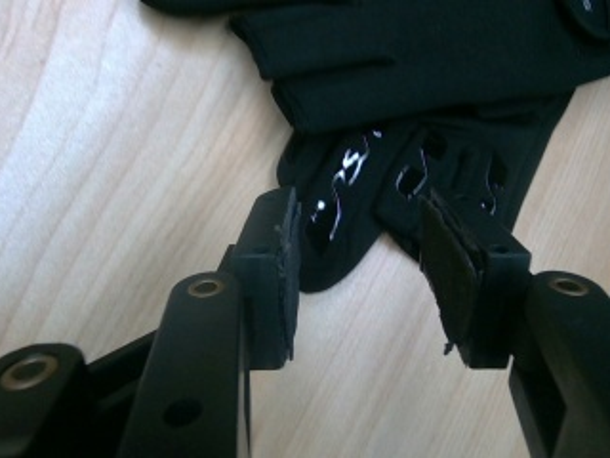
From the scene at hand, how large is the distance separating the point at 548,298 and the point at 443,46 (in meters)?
0.123

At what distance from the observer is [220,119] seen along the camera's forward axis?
155 millimetres

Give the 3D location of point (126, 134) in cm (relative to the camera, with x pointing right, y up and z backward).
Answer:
(-6.2, 3.3, -14.7)

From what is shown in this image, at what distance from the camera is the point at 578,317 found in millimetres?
63

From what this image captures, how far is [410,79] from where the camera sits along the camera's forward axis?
157mm

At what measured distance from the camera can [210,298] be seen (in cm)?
7.4

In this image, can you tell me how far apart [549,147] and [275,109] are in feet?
0.423

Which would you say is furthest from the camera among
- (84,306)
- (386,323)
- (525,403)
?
(386,323)

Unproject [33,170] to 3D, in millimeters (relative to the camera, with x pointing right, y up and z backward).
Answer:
(-88, 19, -140)

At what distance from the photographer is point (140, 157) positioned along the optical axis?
0.147 metres

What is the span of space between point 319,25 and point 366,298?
103 millimetres

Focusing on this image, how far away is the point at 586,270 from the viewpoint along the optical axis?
182 mm

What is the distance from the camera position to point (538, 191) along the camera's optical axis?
0.595 ft

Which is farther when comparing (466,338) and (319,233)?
(319,233)

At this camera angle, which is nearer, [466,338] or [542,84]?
[466,338]

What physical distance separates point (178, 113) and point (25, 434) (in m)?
0.122

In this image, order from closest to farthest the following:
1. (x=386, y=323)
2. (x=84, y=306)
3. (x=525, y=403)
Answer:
(x=525, y=403)
(x=84, y=306)
(x=386, y=323)

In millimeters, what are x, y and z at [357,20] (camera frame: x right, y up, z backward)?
(20, 78, -151)

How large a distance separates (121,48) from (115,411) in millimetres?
130

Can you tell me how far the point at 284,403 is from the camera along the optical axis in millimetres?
148

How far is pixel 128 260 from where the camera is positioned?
14.3 cm

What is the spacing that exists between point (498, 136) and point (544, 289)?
0.111 metres
